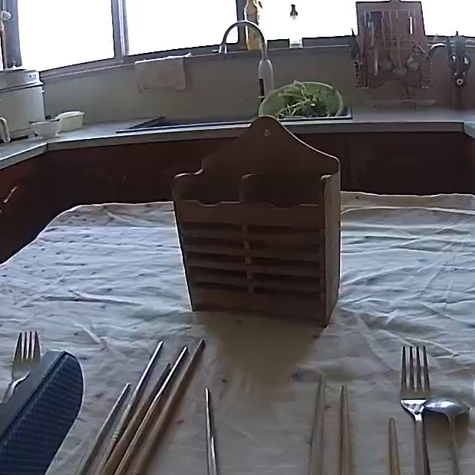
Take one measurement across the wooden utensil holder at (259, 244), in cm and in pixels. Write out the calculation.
Real size ≈ 19.3 cm
Opposite edges: (255, 118), (255, 315)
Size in the image = 315 - 118 = 197 px
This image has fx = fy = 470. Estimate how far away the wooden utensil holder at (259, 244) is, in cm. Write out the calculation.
Distance = focal length * real size / size in the image = 470 * 19.3 / 197 = 46.0 cm
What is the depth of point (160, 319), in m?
0.454
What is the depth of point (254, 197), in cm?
42.4
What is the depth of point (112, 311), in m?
0.470
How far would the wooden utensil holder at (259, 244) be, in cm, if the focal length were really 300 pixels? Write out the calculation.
Distance = focal length * real size / size in the image = 300 * 19.3 / 197 = 29.4 cm
